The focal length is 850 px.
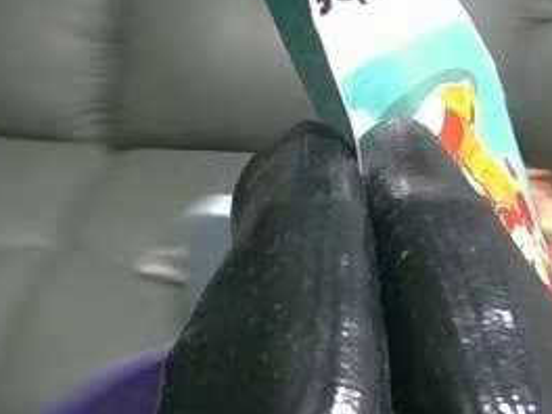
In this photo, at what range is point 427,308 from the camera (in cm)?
6.4

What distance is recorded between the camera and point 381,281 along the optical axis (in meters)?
0.069

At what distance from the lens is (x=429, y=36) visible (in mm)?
123

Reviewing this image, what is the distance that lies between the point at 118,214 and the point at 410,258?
2.784 feet

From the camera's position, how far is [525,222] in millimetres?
138

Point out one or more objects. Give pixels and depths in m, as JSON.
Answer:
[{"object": "packet", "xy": [410, 44], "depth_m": 0.118}]

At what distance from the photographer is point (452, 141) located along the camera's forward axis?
0.121 m

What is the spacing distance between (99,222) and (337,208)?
832 millimetres

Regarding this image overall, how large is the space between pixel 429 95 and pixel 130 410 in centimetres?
39.4

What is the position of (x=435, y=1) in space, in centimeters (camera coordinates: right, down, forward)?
(2.4, -3.2, 12.8)

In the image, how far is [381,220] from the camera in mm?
74

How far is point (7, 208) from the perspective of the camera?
89.6 centimetres

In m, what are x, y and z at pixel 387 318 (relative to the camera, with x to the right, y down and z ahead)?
(0.008, 0.008, 0.066)

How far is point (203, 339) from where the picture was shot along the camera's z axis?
64mm
